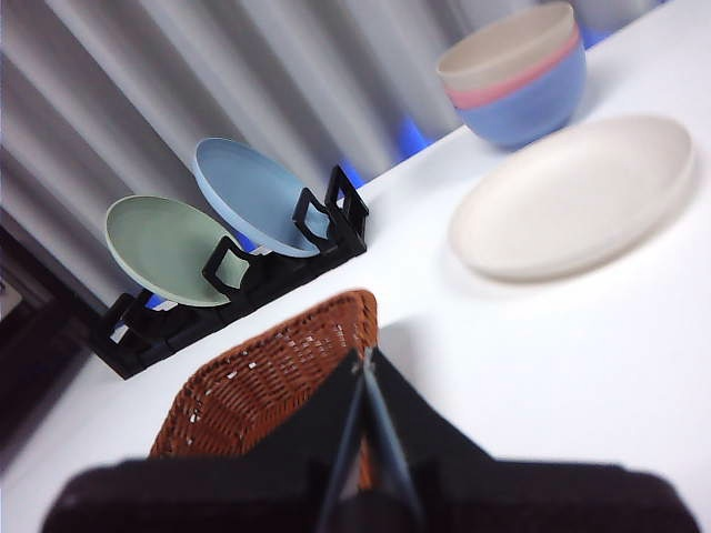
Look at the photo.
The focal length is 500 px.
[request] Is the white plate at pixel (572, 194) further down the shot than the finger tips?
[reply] No.
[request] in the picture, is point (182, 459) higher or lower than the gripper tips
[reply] In the picture, point (182, 459) appears lower than the gripper tips.
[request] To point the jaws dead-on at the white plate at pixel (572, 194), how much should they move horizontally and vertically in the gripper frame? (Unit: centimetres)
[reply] Aligning the claw with the white plate at pixel (572, 194) in the tool frame takes 18.2 centimetres right and 3.0 centimetres down.
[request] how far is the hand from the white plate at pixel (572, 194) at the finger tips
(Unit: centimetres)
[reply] The separation between the fingertips and the white plate at pixel (572, 194) measures 37.5 centimetres.
